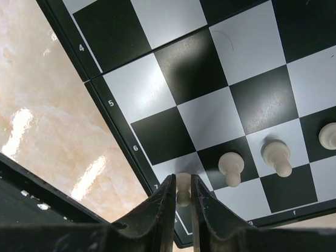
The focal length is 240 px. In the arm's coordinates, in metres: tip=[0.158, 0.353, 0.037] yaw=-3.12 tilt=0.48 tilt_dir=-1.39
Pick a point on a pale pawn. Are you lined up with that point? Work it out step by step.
Pale pawn: at (184, 187)
Where the gripper would land: (183, 179)
Error right in the picture: about 0.001 m
Error up in the picture: about -0.003 m
Picture right, in the arm's axes = (cos(yaw), sin(yaw)) = (cos(-3.12), sin(-3.12)) = (-1.000, -0.022)
Picture up, in the arm's axes = (-sin(yaw), cos(yaw)) = (0.022, -1.000)
Move = error right * picture right + error up * picture up = 0.001 * (-1.000, -0.022) + (-0.003) * (0.022, -1.000) = (-0.001, 0.003) m
New position = tip + move = (0.158, 0.353) + (-0.001, 0.003) = (0.157, 0.356) m
Length of the move = sqrt((-0.001)^2 + 0.003^2) = 0.003 m
Lined up (within 0.02 m)? 0.003 < 0.02, so yes
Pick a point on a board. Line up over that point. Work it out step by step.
Board: at (195, 121)
Where the gripper would land: (183, 179)
Error right in the picture: about 0.007 m
Error up in the picture: about 0.036 m
Picture right, in the arm's axes = (cos(yaw), sin(yaw)) = (cos(-3.12), sin(-3.12)) = (-1.000, -0.022)
Picture up, in the arm's axes = (-sin(yaw), cos(yaw)) = (0.022, -1.000)
Move = error right * picture right + error up * picture up = 0.007 * (-1.000, -0.022) + 0.036 * (0.022, -1.000) = (-0.006, -0.036) m
New position = tip + move = (0.158, 0.353) + (-0.006, -0.036) = (0.152, 0.317) m
Length of the move = sqrt((-0.006)^2 + (-0.036)^2) = 0.036 m
Lined up to begin with (within 0.02 m)? 0.036 >= 0.02, so no
